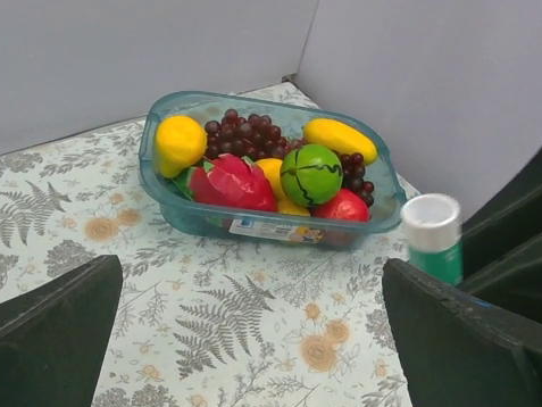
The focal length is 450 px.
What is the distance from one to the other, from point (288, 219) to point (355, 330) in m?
0.164

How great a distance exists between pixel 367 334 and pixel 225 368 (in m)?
0.189

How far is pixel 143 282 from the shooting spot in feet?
1.743

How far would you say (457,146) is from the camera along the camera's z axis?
2.475ft

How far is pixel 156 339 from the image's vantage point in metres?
0.487

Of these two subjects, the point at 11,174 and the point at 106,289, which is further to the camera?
the point at 11,174

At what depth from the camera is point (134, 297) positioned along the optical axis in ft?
1.688

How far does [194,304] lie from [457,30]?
566 millimetres

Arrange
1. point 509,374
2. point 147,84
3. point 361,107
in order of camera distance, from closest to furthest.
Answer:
point 509,374, point 147,84, point 361,107

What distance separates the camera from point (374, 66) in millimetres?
825

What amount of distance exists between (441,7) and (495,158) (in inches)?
9.88

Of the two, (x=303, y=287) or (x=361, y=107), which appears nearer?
(x=303, y=287)

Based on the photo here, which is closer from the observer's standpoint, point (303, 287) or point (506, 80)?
point (303, 287)

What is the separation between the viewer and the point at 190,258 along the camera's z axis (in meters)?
0.573

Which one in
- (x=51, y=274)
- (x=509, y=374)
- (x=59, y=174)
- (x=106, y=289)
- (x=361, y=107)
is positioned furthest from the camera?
(x=361, y=107)

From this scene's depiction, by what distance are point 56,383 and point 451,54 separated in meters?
0.754

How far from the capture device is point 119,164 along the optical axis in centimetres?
65.7

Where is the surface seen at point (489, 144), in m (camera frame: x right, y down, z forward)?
(0.345, -0.092, 0.715)

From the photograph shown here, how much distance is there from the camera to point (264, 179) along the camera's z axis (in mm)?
588

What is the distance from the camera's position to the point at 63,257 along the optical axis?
20.75 inches

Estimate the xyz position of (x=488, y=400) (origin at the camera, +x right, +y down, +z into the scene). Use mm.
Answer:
(40, 37, 83)

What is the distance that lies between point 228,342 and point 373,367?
6.92 inches

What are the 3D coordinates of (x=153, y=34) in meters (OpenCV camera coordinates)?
(-0.179, -0.257, 0.677)
